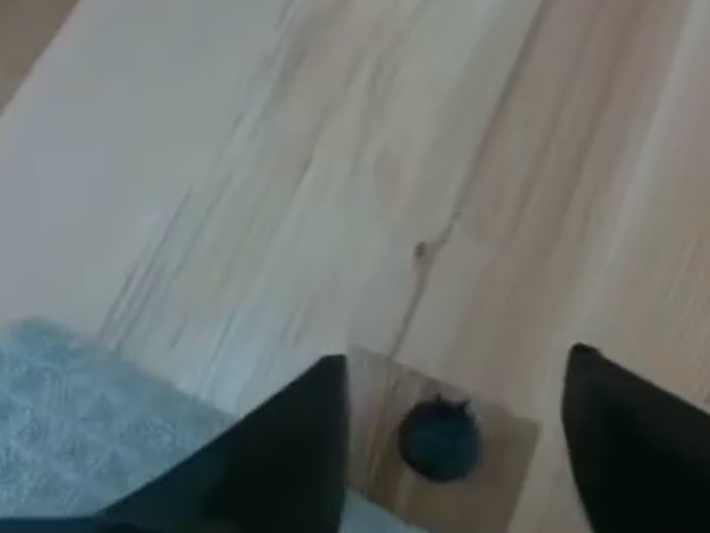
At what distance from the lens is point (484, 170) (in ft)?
0.487

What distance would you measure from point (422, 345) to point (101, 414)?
0.060 meters

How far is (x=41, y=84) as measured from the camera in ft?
0.507

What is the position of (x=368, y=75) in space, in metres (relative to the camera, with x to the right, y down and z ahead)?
(0.003, -0.043, 0.155)

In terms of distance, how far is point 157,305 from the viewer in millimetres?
140

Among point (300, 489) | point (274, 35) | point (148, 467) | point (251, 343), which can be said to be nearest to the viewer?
point (300, 489)

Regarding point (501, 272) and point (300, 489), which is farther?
point (501, 272)

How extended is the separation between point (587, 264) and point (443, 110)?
4.6 centimetres

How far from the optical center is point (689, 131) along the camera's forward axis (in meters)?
0.151

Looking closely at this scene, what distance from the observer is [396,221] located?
0.145 m

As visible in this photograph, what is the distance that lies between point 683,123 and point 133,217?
122 mm

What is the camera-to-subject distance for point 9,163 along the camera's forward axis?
14.9 cm

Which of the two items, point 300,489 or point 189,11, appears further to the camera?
point 189,11

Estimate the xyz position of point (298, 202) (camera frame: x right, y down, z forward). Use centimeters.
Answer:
(-1.2, -1.3, 14.6)

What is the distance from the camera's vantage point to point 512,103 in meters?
0.153

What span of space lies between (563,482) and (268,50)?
111 mm

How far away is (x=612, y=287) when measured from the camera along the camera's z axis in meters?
0.141

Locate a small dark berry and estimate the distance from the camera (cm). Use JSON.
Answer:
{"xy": [437, 437], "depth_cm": 13.2}
